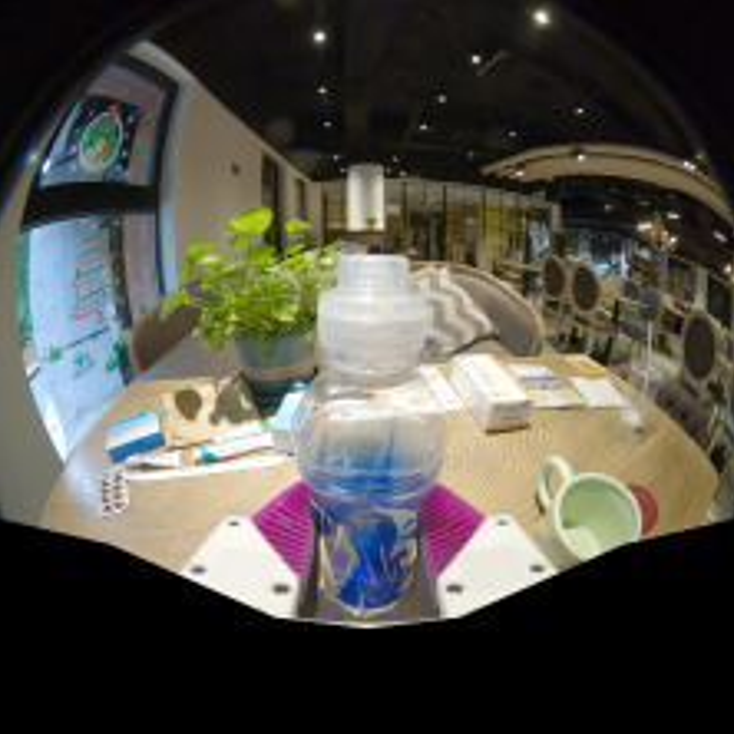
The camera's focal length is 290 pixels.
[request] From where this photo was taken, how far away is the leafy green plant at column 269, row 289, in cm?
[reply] It's 36.7 centimeters away.
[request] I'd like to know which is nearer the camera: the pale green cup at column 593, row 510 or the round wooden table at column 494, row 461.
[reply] the pale green cup
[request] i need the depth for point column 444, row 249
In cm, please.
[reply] Depth: 579.9 centimeters.
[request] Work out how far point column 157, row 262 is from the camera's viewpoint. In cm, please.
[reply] I'd estimate 133.0 centimeters.
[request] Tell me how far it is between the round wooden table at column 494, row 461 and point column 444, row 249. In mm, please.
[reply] Roughly 6287 millimeters in a straight line.
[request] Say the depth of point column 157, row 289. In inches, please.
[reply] Estimated at 54.8 inches.
